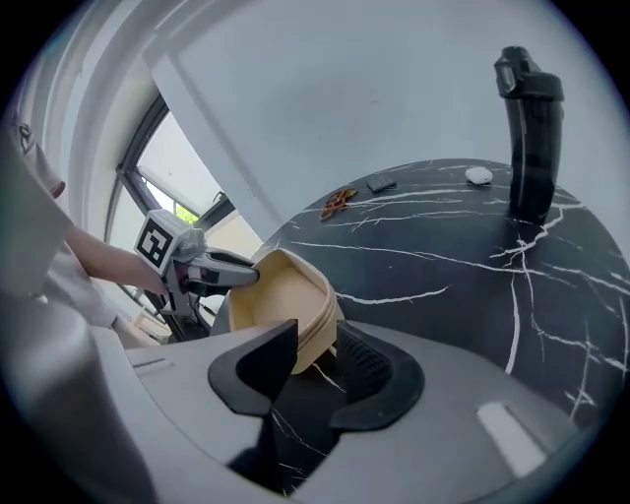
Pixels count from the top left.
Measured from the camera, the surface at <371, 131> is 42.3 centimetres away.
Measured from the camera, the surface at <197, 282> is 19.8 centimetres away.
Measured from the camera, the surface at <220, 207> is 85.4 centimetres away.
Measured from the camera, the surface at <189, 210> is 113.8 centimetres away.
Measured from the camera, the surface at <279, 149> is 46.6 centimetres away.
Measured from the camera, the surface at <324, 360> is 13.5 centimetres away.
